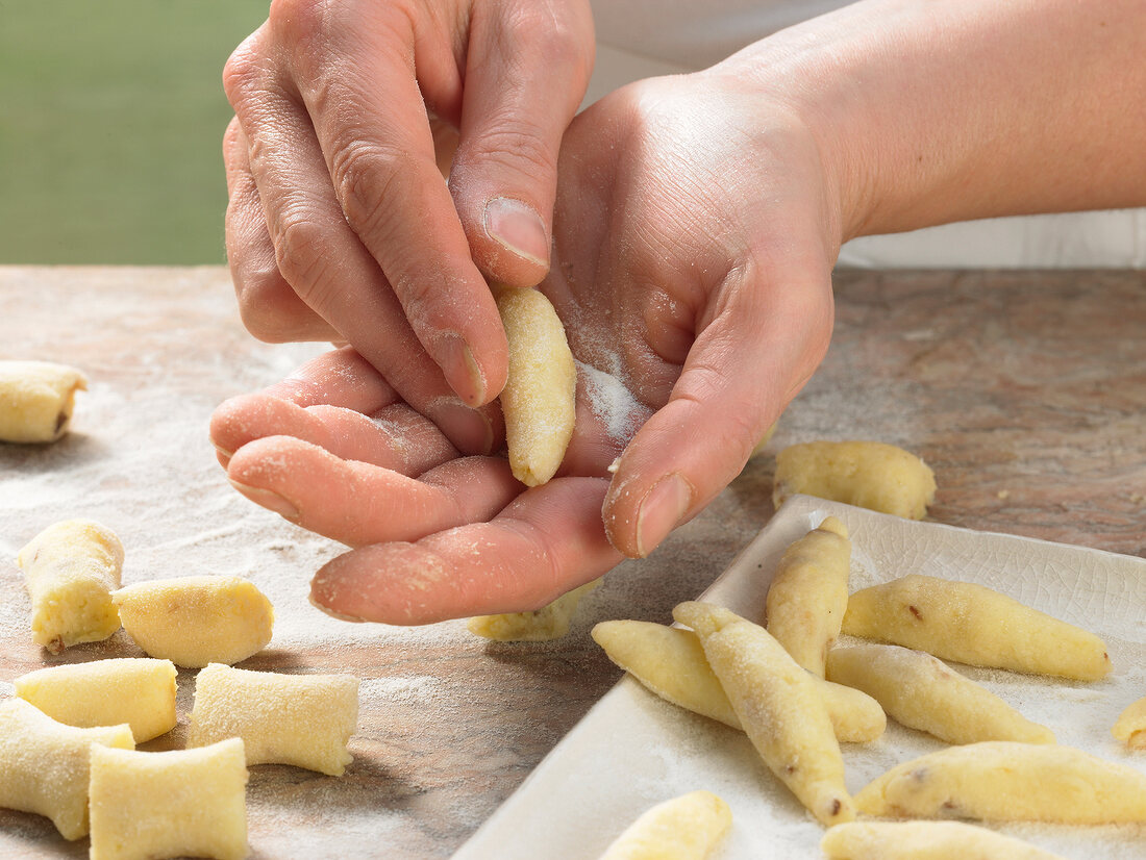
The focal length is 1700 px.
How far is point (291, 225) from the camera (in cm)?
40.0
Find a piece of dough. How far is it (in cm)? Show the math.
Location: (702, 687)
Endpoints: (593, 637), (883, 729)
Size in the image = sqrt((883 - 593)**2 + (729 - 637)**2) = 304 px
True size ~ 6.0 cm
Distance = focal length * true size / size in the image = 1700 * 6.0 / 304 = 33.6 cm
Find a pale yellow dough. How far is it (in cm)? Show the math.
Location: (974, 629)
Endpoints: (848, 599), (1110, 658)
Size in the image = sqrt((1110 - 848)**2 + (658 - 599)**2) = 269 px
True size ~ 5.6 cm
Distance = focal length * true size / size in the image = 1700 * 5.6 / 269 = 35.4 cm
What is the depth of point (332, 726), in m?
0.33
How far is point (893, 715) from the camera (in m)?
0.34
